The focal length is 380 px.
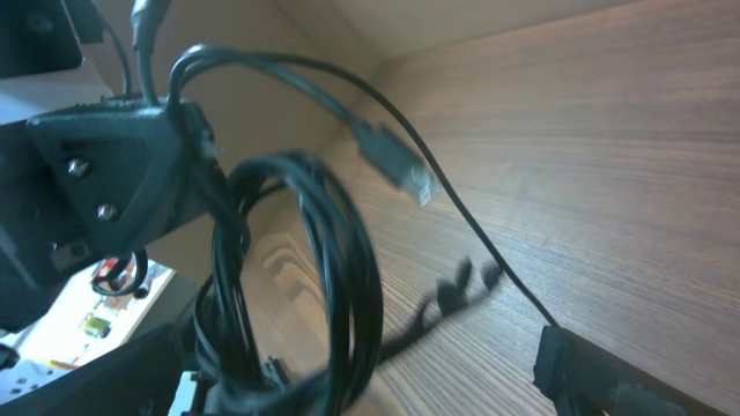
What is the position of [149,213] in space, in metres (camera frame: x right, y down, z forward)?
(-0.088, 0.002, 0.152)

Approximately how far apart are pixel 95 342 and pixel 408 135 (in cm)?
206.5

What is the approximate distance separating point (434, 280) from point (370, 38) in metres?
0.754

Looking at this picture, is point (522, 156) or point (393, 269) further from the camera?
point (393, 269)

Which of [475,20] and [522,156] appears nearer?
[522,156]

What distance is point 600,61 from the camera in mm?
507

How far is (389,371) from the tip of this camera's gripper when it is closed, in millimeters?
421

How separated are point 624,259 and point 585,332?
80 mm

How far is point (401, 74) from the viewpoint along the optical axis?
3.090 ft

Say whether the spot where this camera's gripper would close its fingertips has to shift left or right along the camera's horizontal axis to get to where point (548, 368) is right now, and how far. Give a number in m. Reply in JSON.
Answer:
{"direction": "right", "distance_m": 0.046}

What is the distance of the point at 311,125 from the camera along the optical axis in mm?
1008

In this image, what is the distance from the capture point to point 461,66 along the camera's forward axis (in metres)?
0.758

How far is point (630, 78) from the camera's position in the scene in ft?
1.506

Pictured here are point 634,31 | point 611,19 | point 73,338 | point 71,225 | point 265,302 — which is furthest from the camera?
point 73,338

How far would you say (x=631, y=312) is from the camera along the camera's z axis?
32.7cm

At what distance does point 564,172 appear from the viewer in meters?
0.454

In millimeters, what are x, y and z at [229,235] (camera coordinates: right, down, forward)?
(-55, 11, 151)

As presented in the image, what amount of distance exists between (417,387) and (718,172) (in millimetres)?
369

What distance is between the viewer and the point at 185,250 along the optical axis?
3.059ft

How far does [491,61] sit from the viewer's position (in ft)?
2.267

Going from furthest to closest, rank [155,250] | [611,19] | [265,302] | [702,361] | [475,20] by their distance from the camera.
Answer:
[155,250]
[265,302]
[475,20]
[611,19]
[702,361]

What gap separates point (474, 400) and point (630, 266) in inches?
7.90

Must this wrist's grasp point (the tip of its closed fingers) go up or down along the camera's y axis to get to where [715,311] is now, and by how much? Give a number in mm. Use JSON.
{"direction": "down", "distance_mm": 46}

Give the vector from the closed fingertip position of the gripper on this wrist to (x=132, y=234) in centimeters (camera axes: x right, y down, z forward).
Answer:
(-9.9, -2.4, 6.3)

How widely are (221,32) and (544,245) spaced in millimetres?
835

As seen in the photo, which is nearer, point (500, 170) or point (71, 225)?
point (71, 225)

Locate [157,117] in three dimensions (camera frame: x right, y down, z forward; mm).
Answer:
(-71, -31, 128)
